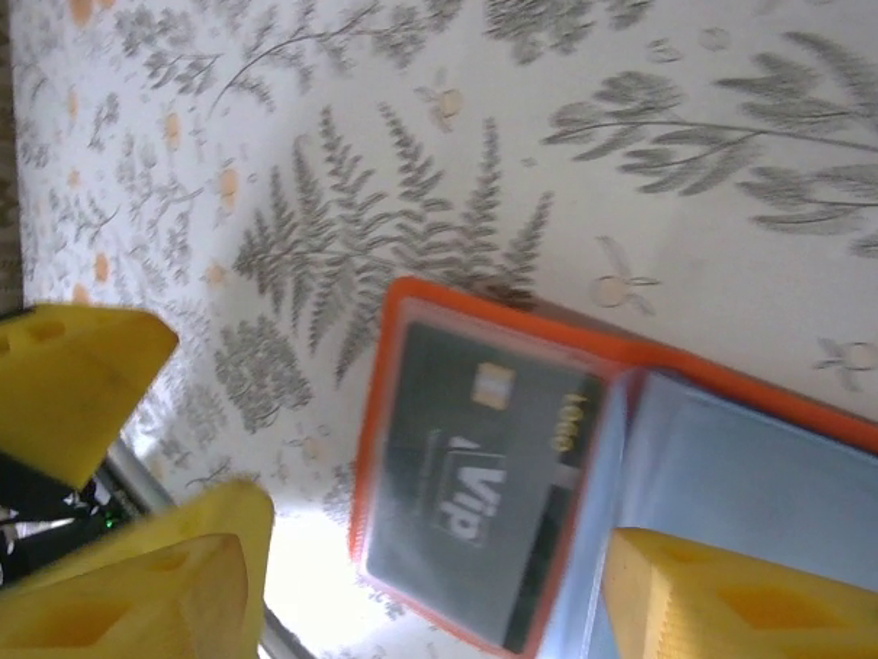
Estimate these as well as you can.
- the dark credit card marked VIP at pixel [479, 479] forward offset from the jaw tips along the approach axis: 5 cm
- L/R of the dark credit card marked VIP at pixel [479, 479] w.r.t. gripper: Right
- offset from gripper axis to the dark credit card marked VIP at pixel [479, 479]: Right 2 cm / down 3 cm
